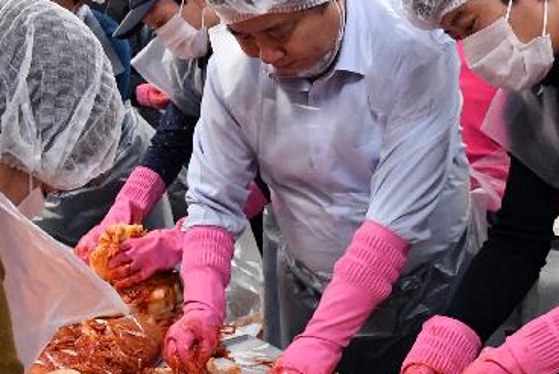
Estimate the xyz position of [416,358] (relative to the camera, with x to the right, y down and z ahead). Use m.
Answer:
(0.31, 0.39, 2.22)

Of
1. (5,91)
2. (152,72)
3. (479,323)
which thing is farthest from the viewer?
(152,72)

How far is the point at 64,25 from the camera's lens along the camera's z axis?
145 cm

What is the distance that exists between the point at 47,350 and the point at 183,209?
7.84 feet

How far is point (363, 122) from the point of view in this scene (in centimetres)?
257

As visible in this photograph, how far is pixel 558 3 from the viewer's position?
2.08 metres

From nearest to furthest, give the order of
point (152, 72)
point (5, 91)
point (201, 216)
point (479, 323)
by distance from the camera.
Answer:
1. point (5, 91)
2. point (479, 323)
3. point (201, 216)
4. point (152, 72)

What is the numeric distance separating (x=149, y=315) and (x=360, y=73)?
2.80ft

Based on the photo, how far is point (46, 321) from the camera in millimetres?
1632

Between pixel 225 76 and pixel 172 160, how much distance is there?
786mm

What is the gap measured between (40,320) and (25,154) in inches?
13.1

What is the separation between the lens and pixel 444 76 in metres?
2.58

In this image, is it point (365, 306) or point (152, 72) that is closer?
point (365, 306)

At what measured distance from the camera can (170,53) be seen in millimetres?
3452

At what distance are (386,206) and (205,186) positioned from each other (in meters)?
0.56

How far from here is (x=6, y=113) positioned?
1390 mm

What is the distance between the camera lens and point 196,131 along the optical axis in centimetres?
291

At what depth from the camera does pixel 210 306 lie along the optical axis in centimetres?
254

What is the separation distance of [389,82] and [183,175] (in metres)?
2.27

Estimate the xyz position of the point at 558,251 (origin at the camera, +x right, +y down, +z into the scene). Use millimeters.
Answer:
(1119, 259, 3928)

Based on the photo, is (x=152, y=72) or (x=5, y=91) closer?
(x=5, y=91)

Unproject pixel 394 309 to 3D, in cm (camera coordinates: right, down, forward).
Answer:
(34, 36, 291)

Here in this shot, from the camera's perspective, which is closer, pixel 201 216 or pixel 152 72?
pixel 201 216
